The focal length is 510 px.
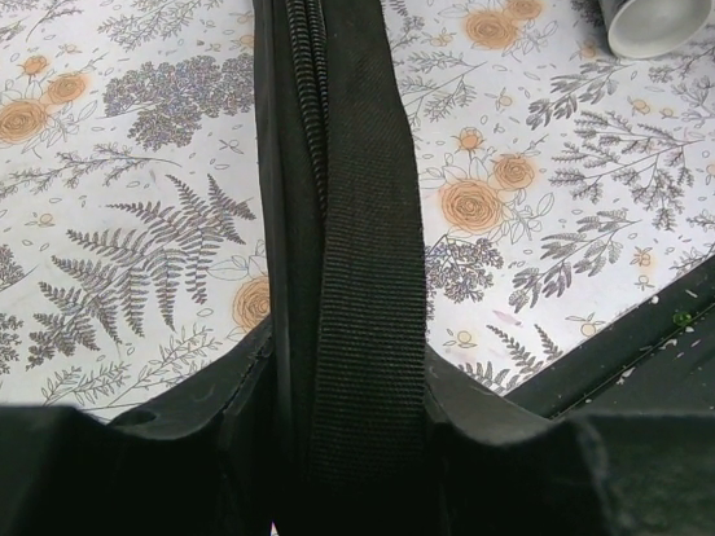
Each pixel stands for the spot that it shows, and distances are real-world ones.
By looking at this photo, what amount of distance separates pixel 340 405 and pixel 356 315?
16 mm

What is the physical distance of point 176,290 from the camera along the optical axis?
11.82 inches

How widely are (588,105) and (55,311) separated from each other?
1.269ft

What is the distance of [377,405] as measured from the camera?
3.44 inches

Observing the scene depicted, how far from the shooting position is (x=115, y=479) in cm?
4.5

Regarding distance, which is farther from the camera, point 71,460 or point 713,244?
point 713,244

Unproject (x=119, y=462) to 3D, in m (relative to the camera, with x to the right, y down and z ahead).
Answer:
(-0.021, 0.017, 0.044)

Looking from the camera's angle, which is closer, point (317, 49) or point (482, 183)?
point (317, 49)

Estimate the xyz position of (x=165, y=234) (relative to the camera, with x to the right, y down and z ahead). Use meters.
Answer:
(-0.122, -0.021, 0.316)

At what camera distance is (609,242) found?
32.2 cm

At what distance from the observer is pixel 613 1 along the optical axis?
1.201 feet

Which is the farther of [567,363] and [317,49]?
[567,363]

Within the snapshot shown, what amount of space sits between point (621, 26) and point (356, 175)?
369mm

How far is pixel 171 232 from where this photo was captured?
0.317 m

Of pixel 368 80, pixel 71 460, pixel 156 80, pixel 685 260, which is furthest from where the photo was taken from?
pixel 156 80

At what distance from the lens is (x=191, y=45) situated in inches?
15.38

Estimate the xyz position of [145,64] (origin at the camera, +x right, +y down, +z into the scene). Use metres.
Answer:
(-0.164, -0.158, 0.381)

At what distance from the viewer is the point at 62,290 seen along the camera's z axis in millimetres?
298

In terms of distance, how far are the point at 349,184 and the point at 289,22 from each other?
0.149 feet

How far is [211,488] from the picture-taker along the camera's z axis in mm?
65

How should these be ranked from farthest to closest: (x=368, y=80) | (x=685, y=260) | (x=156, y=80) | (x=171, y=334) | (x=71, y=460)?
(x=156, y=80) → (x=685, y=260) → (x=171, y=334) → (x=368, y=80) → (x=71, y=460)

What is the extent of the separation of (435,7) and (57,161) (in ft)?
1.039

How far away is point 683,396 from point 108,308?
32.9 cm
